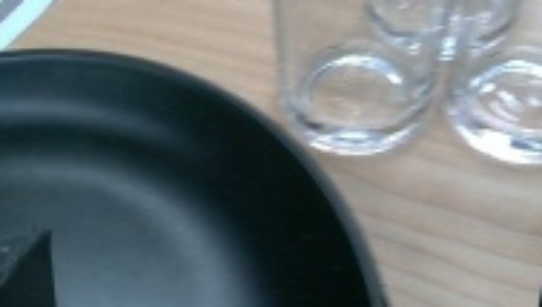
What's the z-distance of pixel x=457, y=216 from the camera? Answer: 211 millimeters
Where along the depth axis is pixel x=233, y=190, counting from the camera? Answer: 183 millimeters
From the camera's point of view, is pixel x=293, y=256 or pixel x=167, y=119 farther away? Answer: pixel x=167, y=119
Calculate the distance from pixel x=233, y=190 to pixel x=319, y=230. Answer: 34 millimeters
